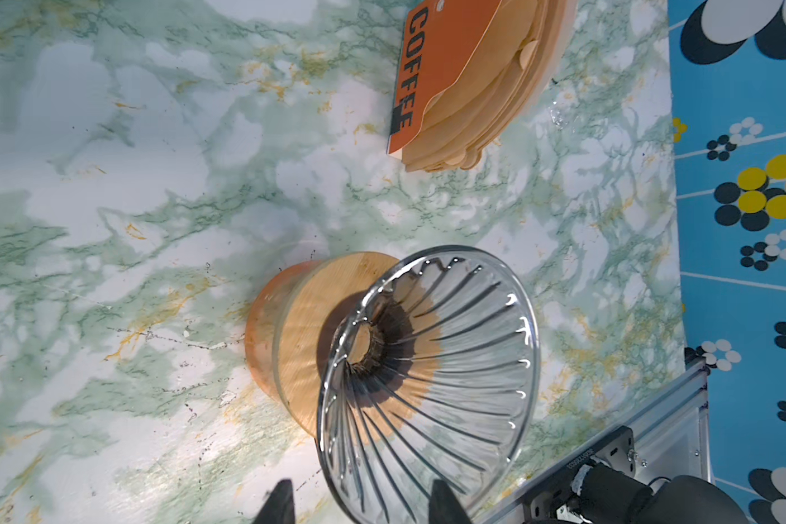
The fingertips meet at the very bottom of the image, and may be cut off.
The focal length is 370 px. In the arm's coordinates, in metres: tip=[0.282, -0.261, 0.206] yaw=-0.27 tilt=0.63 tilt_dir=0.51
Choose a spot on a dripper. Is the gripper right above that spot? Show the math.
Dripper: pixel (485, 415)
Spot straight below the gripper: (309, 446)
Offset right in the picture: about 0.095 m
Offset up in the picture: about -0.011 m, after correcting for the viewing angle (in raw pixels, the point is above the landing spot)
Picture right, in the arm's axes = (cos(yaw), sin(yaw)) = (cos(-0.27), sin(-0.27)) = (0.964, -0.267)
Picture up, in the arm's axes = (-sin(yaw), cos(yaw)) = (0.267, 0.964)
Move = offset right * picture right + offset up * picture up = 0.095 * (0.964, -0.267) + (-0.011) * (0.267, 0.964) = (0.089, -0.036) m
New position = tip + move = (0.282, -0.261) + (0.089, -0.036) = (0.371, -0.297) m
Distance to move = sqrt(0.089^2 + (-0.036)^2) = 0.096 m
Lined up (within 0.02 m)? 0.096 >= 0.02, so no
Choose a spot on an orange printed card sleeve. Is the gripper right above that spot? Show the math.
Orange printed card sleeve: pixel (444, 49)
Spot straight below the gripper: (309, 446)
Offset right in the picture: about 0.136 m
Offset up in the picture: about 0.198 m
Picture right, in the arm's axes = (cos(yaw), sin(yaw)) = (cos(-0.27), sin(-0.27)) = (0.964, -0.267)
Picture up, in the arm's axes = (-sin(yaw), cos(yaw)) = (0.267, 0.964)
Move = offset right * picture right + offset up * picture up = 0.136 * (0.964, -0.267) + 0.198 * (0.267, 0.964) = (0.184, 0.155) m
New position = tip + move = (0.282, -0.261) + (0.184, 0.155) = (0.466, -0.106) m
Distance to move = sqrt(0.184^2 + 0.155^2) = 0.241 m
Lined up (within 0.02 m)? 0.241 >= 0.02, so no
